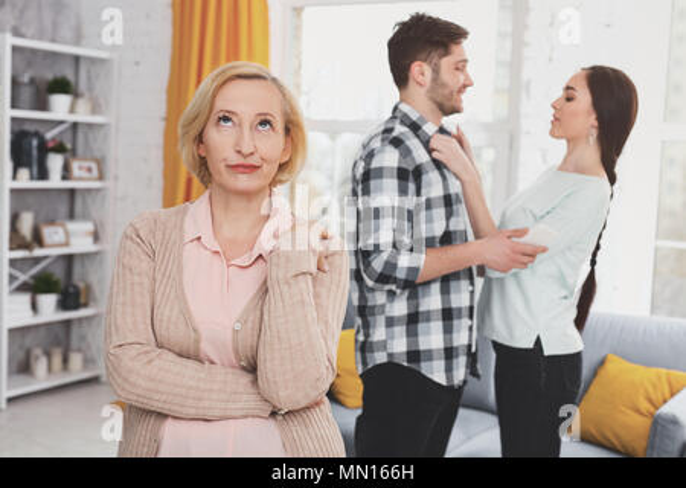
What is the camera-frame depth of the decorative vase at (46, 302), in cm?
300.0
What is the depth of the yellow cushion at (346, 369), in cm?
213.7
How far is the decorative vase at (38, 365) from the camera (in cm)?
301.4
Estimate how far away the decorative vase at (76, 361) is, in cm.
313.3
